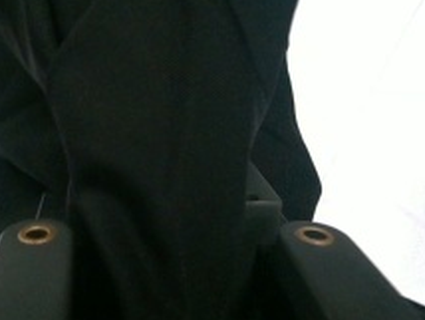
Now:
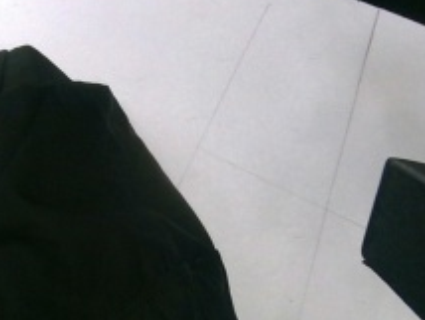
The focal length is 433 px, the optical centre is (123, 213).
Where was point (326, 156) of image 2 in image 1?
out of view
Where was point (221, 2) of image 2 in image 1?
out of view
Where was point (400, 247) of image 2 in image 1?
on the gripper
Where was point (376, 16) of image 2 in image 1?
out of view
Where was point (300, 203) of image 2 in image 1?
out of view
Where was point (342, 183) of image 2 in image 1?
out of view
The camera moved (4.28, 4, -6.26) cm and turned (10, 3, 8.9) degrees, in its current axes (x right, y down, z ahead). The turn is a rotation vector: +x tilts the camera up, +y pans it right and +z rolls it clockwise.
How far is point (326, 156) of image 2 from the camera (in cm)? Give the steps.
In image 1: out of view, so can't triangulate
Estimated depth ≈ 30.3 cm
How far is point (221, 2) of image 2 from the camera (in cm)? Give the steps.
In image 1: out of view, so can't triangulate
Estimated depth ≈ 37.1 cm
